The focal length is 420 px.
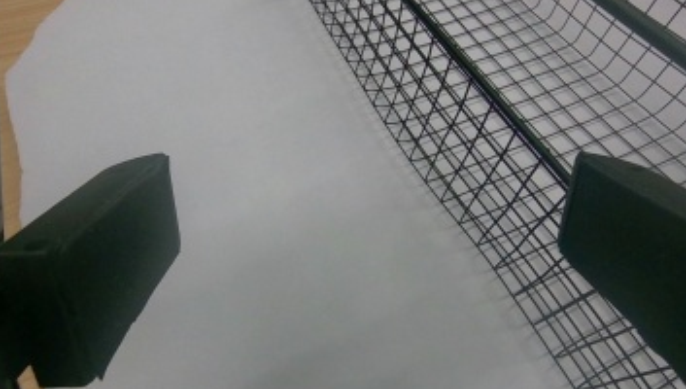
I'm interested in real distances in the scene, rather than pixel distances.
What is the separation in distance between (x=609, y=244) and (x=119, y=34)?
0.293 m

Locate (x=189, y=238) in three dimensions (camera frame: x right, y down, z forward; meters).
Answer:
(-0.071, 0.020, 0.194)

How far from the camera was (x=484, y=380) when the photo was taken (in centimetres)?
16.5

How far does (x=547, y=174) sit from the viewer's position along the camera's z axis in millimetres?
214

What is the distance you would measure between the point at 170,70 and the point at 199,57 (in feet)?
0.064

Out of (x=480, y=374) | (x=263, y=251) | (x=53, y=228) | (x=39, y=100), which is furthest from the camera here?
(x=39, y=100)

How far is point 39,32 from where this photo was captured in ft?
0.878

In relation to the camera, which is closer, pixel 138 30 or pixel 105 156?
pixel 105 156

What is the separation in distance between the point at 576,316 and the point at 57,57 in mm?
314

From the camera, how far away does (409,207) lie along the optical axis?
0.670 feet

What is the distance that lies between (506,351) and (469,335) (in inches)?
0.60

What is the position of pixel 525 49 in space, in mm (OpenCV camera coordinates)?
(116, -92, 265)

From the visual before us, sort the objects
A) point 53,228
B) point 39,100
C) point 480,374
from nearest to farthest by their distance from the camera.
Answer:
point 53,228
point 480,374
point 39,100

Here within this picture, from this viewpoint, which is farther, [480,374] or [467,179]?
[467,179]

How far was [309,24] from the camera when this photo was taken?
27.5cm

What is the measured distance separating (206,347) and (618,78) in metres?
0.271

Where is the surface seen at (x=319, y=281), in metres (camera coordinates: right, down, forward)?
(-0.010, 0.037, 0.184)

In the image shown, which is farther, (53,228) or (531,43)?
(531,43)

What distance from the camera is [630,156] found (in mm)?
222

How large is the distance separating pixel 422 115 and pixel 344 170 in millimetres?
56

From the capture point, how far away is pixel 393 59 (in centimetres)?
25.9

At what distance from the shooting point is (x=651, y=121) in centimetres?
23.6

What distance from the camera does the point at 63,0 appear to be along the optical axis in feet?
1.031
